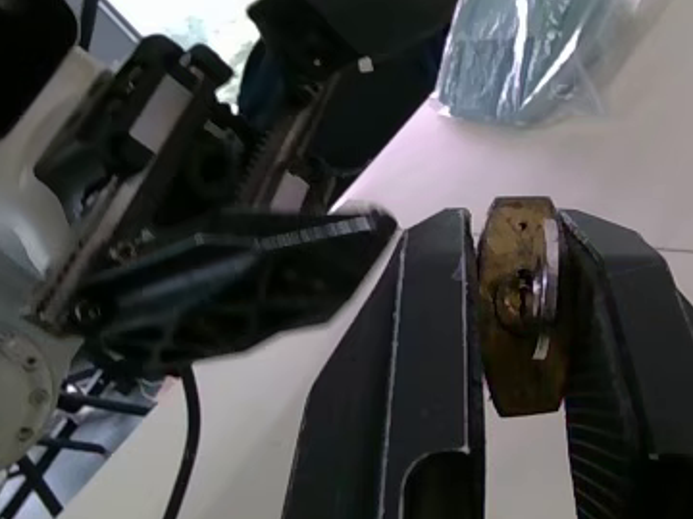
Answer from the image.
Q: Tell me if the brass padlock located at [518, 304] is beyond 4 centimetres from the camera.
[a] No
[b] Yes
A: b
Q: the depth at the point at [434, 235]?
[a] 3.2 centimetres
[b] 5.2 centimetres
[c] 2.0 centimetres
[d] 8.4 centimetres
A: d
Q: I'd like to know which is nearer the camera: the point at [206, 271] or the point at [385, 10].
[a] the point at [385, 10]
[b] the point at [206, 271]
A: b
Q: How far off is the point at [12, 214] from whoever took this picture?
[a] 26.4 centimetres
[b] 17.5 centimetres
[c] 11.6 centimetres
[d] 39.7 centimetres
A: b
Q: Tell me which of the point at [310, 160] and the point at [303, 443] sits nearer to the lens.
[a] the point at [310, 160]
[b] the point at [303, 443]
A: b
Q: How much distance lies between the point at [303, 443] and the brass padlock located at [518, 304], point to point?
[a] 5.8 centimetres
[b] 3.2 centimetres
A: b
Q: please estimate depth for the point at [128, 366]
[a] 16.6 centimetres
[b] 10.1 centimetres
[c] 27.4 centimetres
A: a
